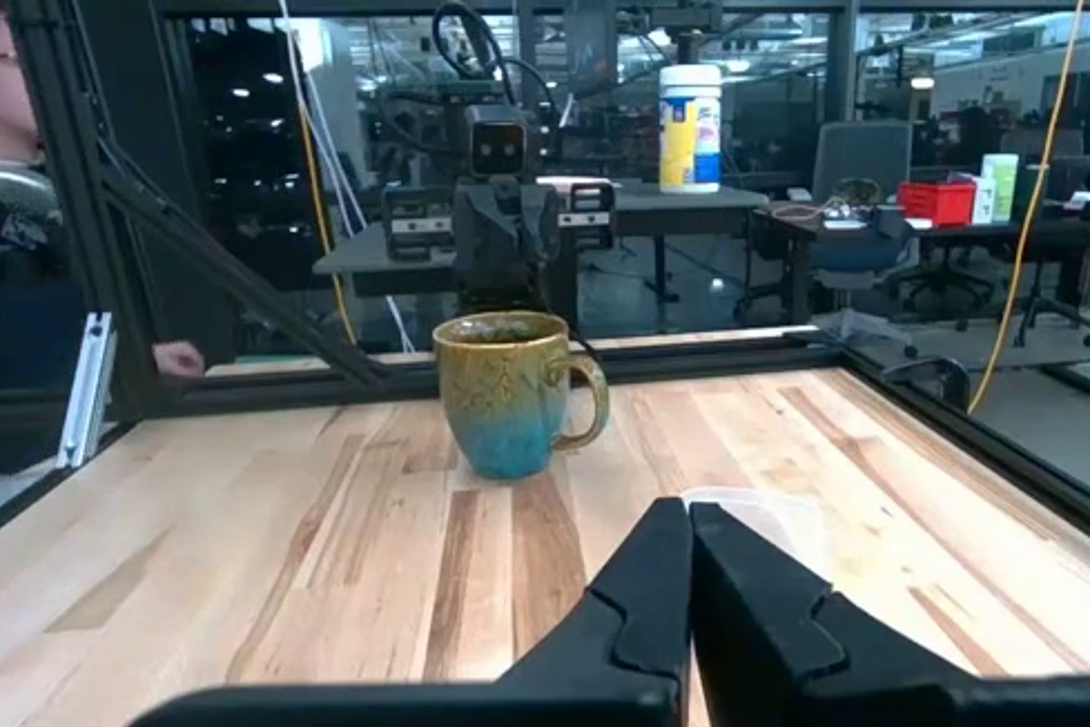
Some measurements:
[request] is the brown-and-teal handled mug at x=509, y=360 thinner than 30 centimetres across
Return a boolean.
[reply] True
